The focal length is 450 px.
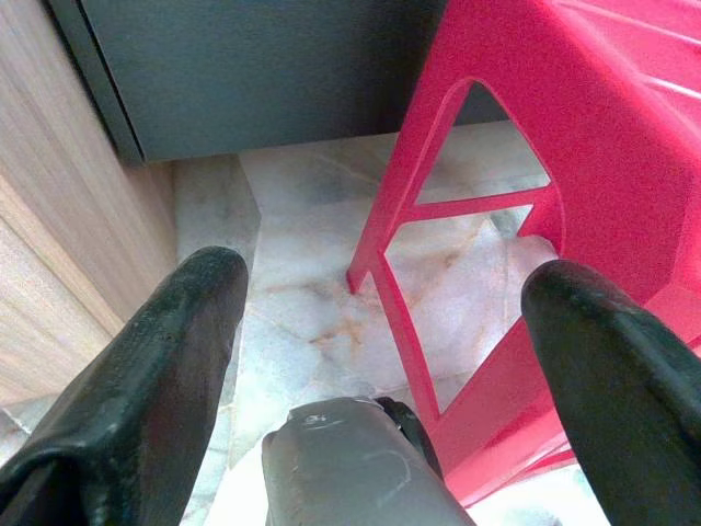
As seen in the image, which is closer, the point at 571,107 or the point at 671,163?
the point at 671,163

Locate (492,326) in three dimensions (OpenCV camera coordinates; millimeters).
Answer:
(202, 96, 653)

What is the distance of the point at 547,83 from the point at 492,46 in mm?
60

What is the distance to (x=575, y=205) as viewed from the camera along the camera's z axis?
0.223 metres

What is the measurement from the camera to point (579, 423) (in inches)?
3.16

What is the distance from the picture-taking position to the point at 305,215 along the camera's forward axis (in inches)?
29.24

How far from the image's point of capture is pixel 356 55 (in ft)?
1.368

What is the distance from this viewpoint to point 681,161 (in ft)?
0.551

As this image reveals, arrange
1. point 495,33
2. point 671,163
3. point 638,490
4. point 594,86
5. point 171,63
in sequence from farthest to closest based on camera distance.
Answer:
point 171,63, point 495,33, point 594,86, point 671,163, point 638,490

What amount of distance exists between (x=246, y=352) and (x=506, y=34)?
482 millimetres

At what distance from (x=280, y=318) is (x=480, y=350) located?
0.284m

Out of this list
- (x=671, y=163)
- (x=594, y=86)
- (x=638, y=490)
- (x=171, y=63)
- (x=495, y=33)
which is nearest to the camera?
(x=638, y=490)

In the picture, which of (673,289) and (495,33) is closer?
(673,289)

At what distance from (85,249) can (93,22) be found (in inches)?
6.79

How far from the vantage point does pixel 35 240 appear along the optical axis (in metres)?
0.276

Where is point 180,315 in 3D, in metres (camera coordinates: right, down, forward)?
(-0.027, 0.008, 0.069)

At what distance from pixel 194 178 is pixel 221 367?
741 mm

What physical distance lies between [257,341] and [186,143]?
27.9 cm

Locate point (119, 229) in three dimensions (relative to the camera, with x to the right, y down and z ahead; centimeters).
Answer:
(-22.4, -3.0, 42.7)

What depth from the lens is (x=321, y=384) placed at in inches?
22.90

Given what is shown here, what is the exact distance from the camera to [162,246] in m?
0.599

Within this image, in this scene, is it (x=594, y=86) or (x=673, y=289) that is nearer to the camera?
(x=673, y=289)

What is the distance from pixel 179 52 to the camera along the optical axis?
37.3 cm
